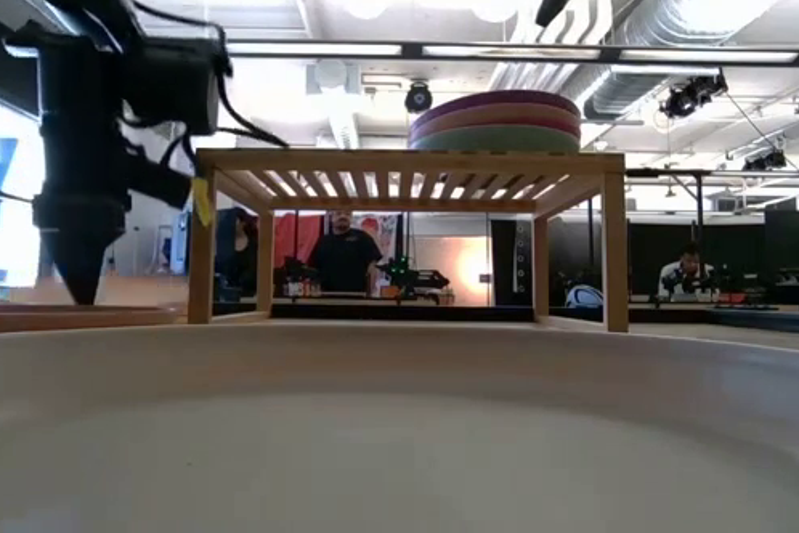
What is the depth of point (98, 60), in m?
0.396
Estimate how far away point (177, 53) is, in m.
0.409
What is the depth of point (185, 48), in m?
0.421
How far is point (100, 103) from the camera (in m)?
0.402
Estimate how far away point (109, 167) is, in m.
0.415
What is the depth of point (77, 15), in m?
0.395
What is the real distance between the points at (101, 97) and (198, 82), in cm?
7.5
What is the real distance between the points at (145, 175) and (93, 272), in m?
0.088
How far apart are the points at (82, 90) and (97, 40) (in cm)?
7.0
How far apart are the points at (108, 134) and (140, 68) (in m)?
0.058
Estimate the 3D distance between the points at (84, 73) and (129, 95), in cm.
3.4
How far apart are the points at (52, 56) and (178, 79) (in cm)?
9.0
